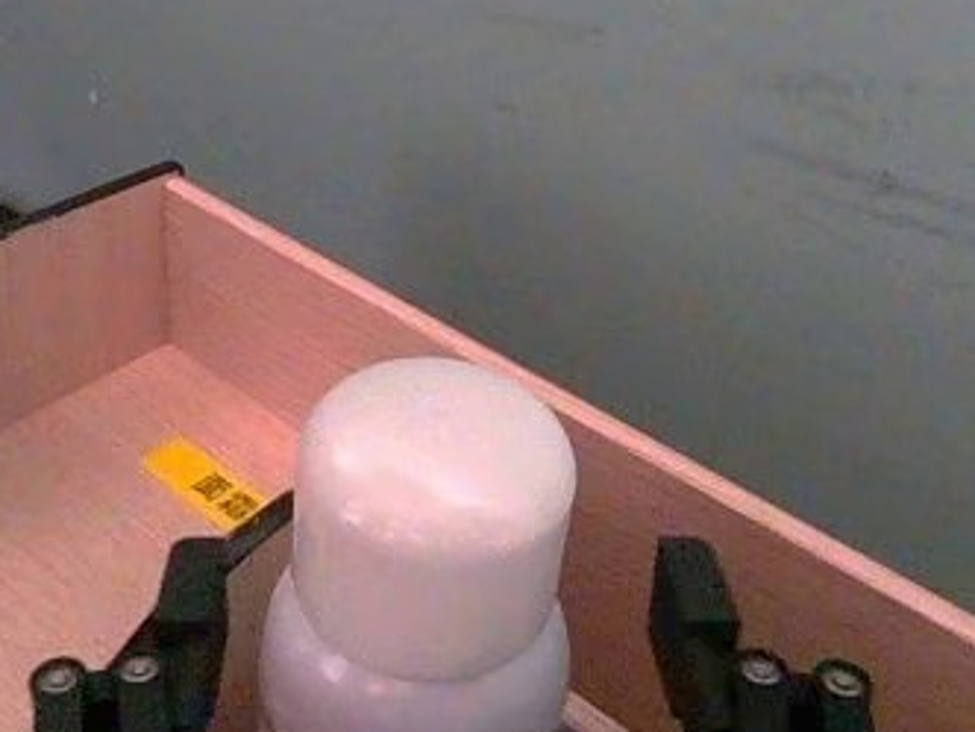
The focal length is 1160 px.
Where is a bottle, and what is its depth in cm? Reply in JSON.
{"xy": [415, 639], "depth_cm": 14.0}
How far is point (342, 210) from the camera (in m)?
0.407
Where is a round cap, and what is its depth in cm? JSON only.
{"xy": [436, 474], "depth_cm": 13.7}
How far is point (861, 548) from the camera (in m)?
0.316
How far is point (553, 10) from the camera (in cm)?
31.9
